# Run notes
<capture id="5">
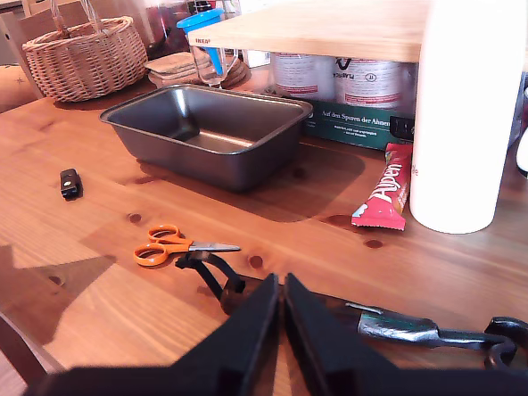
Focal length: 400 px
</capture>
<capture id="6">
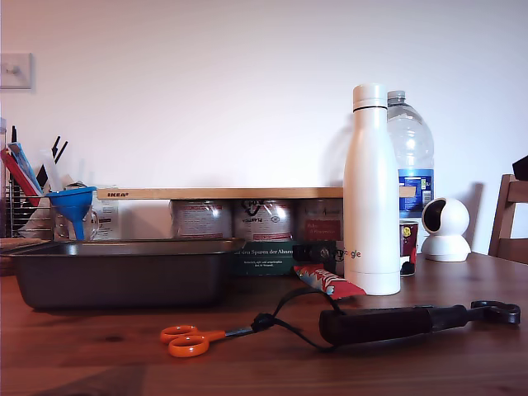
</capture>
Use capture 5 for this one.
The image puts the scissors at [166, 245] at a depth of 38.7 centimeters.
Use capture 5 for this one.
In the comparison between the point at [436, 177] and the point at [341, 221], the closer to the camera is the point at [436, 177].
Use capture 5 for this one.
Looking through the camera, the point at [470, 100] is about 28.8 centimeters away.
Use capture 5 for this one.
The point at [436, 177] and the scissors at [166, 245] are 24.9 centimeters apart.
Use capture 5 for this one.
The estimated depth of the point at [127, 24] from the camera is 85.8 centimeters.
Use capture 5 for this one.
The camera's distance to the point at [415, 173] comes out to 35.9 centimeters.
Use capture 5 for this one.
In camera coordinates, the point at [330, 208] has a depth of 41.2 centimeters.
